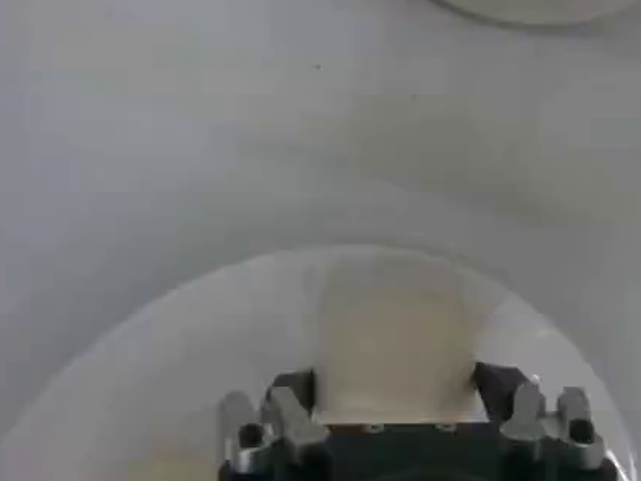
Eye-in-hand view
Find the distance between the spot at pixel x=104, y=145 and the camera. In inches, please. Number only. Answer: 8.9
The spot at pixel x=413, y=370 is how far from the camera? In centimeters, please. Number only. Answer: 22.3
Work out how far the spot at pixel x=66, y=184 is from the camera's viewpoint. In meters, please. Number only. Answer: 0.223
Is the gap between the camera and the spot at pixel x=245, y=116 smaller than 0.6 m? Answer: yes
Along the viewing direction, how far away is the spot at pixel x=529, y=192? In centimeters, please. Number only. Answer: 25.9
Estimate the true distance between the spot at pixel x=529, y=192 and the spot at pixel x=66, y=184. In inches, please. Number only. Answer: 8.8
